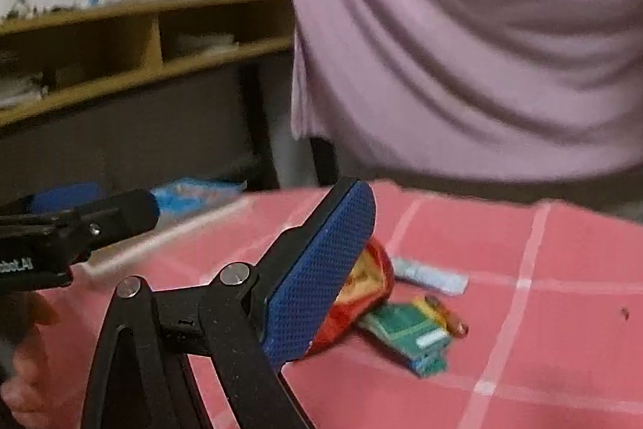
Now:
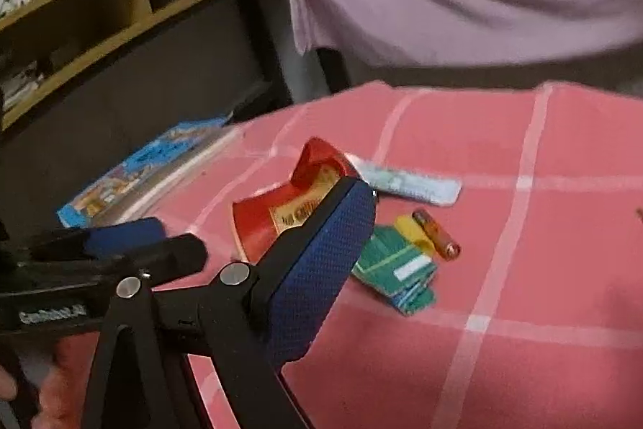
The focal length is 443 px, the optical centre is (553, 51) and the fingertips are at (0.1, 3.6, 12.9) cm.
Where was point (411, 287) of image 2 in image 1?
[429, 354]
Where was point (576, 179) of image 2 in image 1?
[569, 282]
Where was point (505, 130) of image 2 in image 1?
[508, 237]
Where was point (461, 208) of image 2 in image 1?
[468, 298]
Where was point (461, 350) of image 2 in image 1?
[470, 407]
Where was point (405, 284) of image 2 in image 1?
[425, 351]
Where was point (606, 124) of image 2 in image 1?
[597, 239]
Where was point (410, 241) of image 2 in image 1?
[427, 316]
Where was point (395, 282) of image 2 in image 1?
[416, 348]
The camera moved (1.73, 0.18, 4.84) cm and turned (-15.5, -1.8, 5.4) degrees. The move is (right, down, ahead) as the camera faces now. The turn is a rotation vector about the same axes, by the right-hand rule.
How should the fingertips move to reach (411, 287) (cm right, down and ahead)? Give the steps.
Same point in image 1: (429, 354)
Lens distortion: too large to triangulate
Depth ≈ 16.3 cm
Right of the camera ≈ -6.1 cm
Down from the camera ≈ 10.1 cm
From the fingertips = (right, down, depth) − fingertips = (-6.1, 10.1, 16.3) − (0.1, 3.6, 12.9) = (-6.2, 6.5, 3.4) cm
Between the fingers? no
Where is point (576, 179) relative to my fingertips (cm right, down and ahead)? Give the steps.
Same point in image 1: (569, 282)
Lens distortion: too large to triangulate
Depth ≈ 24.7 cm
Right of the camera ≈ 1.3 cm
Down from the camera ≈ 7.3 cm
From the fingertips = (right, down, depth) − fingertips = (1.3, 7.3, 24.7) − (0.1, 3.6, 12.9) = (1.2, 3.7, 11.8) cm
Between the fingers? no
